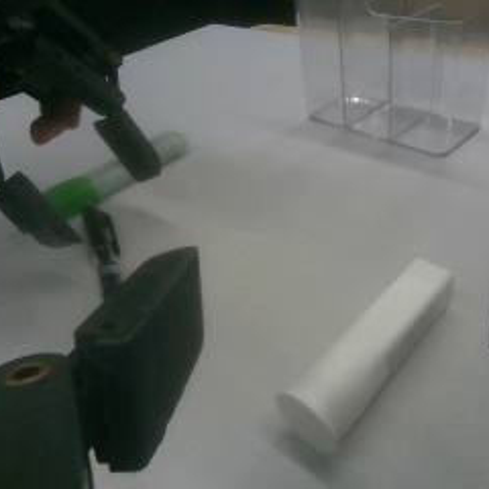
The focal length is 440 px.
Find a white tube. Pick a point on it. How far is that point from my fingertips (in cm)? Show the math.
Where the fingertips would meet: at (341, 270), depth ≈ 11.2 cm
White tube: at (369, 353), depth ≈ 16.0 cm
Ahead = object depth - fingertip depth = 16.0 - 11.2 = 4.8 cm
Right of the fingertips ≈ 1.4 cm
Down from the fingertips ≈ 3.3 cm
Total distance = √(ahead² + right² + down²) = √(4.8² + 1.4² + 3.3²) = 6.0 cm
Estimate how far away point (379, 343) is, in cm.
16.3
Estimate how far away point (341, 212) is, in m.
0.266
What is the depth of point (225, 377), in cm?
18.5
